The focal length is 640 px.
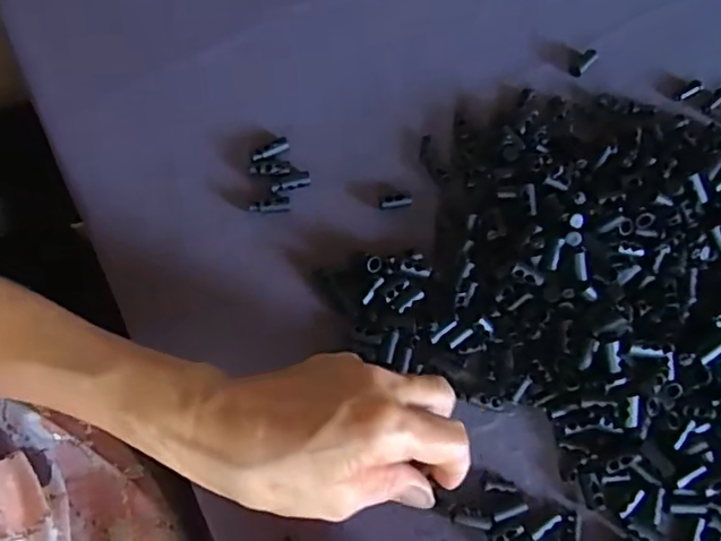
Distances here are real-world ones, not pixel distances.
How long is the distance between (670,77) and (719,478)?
9.62 inches

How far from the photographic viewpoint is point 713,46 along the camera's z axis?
0.431 meters

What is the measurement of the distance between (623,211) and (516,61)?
129 millimetres

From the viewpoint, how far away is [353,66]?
41.6 cm

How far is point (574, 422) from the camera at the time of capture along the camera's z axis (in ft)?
1.105

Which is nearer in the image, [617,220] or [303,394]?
[303,394]

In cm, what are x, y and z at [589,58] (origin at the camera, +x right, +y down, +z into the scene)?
(14.5, -13.5, 41.5)

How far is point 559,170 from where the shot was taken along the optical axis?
14.63 inches

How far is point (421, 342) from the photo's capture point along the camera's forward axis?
348 millimetres

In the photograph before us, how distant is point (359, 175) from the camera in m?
0.383

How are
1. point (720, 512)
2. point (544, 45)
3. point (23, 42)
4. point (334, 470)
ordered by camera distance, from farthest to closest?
1. point (544, 45)
2. point (23, 42)
3. point (720, 512)
4. point (334, 470)

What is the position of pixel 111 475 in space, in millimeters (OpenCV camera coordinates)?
(-131, 108, 327)

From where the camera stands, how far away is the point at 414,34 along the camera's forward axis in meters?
0.428

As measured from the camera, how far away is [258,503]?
25.6cm

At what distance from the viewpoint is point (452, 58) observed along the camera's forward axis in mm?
424

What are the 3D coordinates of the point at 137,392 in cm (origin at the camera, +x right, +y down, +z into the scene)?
(-9.3, 5.1, 25.9)

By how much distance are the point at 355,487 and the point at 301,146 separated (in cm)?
20.8

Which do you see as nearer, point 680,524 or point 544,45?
point 680,524

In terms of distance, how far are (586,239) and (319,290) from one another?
14.9 cm

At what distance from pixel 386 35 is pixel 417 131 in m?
0.080

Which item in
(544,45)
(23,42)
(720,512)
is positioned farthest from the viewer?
(544,45)

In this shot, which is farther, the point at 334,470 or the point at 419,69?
the point at 419,69

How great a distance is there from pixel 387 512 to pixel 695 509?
0.153 meters
